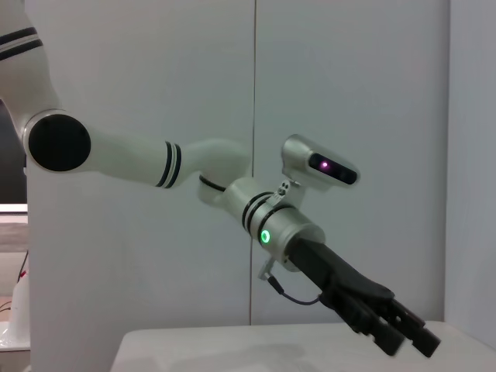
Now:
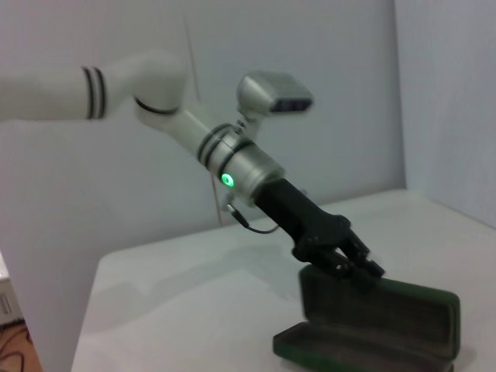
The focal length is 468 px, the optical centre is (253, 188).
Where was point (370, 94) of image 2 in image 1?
[418, 217]
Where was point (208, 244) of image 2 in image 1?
[236, 337]
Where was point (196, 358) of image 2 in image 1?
out of view
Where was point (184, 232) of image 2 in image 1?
[212, 320]
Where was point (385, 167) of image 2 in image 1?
[425, 293]
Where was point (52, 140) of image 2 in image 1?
[112, 205]
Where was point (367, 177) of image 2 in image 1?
[406, 300]
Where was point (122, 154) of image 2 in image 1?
[172, 230]
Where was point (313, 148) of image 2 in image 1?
[355, 259]
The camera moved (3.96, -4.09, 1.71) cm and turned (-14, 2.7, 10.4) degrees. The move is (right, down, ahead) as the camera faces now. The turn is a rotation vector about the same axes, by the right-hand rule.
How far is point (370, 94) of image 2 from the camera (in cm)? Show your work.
Match in image 1: (418, 217)
Lens distortion: small
With the camera's turn undone = (418, 217) rotated by (14, -2.7, -10.4) degrees = (389, 74)
Disparity in y = 74 - 94 = -20 px
Pixels from centre = 74 - 188 = -114 px
Depth = (focal length × move down - pixels from centre × move ahead) / disparity = (468 × (-4.09) - (-114) × 1.71) / (-20) = (-1914.12 - (-194.94)) / (-20) = -1719.18 / (-20) = 86.0 cm
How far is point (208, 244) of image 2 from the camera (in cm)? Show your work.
Match in image 1: (236, 337)
Lens distortion: small
With the camera's turn undone = (236, 337) rotated by (14, -2.7, -10.4) degrees = (231, 221)
Disparity in x = 231 - 208 = 23 px
Pixels from centre = 231 - 253 = -22 px
Depth = (focal length × move right - pixels from centre × move ahead) / disparity = (468 × 3.96 - (-22) × 1.71) / 23 = (1853.28 - (-37.62)) / 23 = 1890.9 / 23 = 82.2 cm
